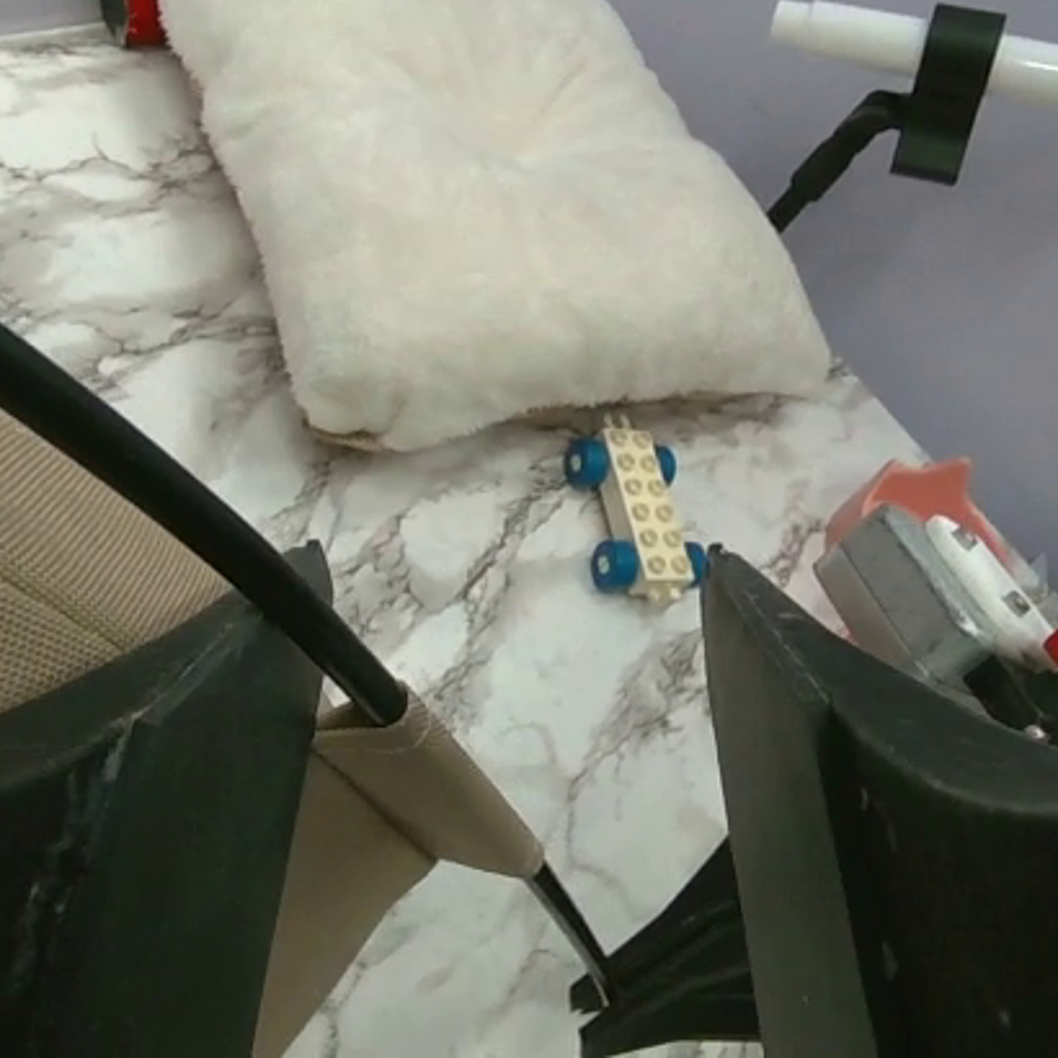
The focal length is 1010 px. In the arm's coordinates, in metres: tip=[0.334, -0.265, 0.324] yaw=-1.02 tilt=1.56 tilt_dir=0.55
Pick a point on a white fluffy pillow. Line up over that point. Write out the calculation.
White fluffy pillow: pixel (496, 230)
Where the gripper would land: (164, 977)
Offset right in the image ≈ 0.060 m
Offset up in the image ≈ 0.307 m
Image right, in the arm's axes = (cos(yaw), sin(yaw)) = (cos(-1.02), sin(-1.02)) = (0.523, -0.852)
Image up, in the arm's axes = (-sin(yaw), cos(yaw)) = (0.852, 0.523)
Move = offset right * image right + offset up * image up = 0.060 * (0.523, -0.852) + 0.307 * (0.852, 0.523) = (0.293, 0.109) m
Target = tip + move = (0.334, -0.265) + (0.293, 0.109) = (0.627, -0.156) m
Distance to move = sqrt(0.293^2 + 0.109^2) = 0.313 m
Already lined up (within 0.02 m)? 0.313 >= 0.02, so no
